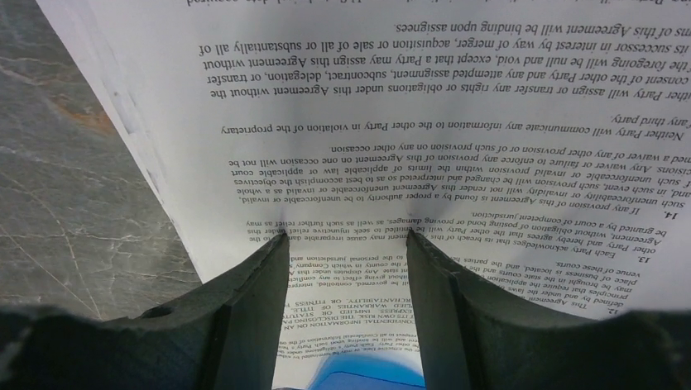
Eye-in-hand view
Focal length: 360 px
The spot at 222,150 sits 123 mm from the camera.
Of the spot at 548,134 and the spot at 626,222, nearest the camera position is the spot at 548,134.
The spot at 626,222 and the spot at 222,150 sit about 154 mm from each other.
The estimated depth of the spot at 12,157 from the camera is 126 mm.
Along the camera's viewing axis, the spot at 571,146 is 118 mm out.
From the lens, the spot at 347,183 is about 129 mm away.
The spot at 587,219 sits 137 mm from the camera.
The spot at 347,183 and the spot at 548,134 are 69 mm apart.
